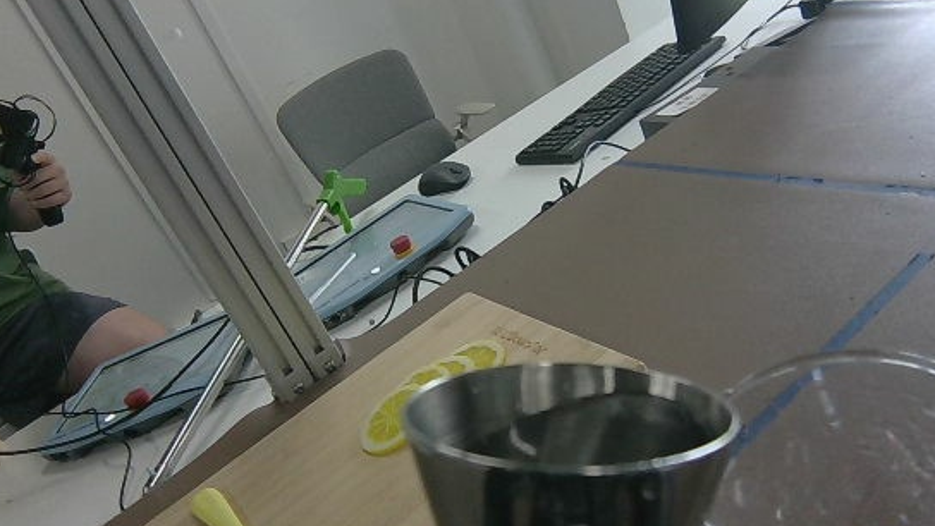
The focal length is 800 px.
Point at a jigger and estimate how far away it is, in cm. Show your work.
Location: (569, 475)
Opposite edges: (433, 516), (702, 516)
Size in the image = 702 - 433 = 269 px
Physical size ≈ 5.8 cm
Depth = focal length * physical size / size in the image = 800 * 5.8 / 269 = 17.2 cm
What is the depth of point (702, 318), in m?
0.562
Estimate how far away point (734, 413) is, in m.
0.179
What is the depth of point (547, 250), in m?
0.761
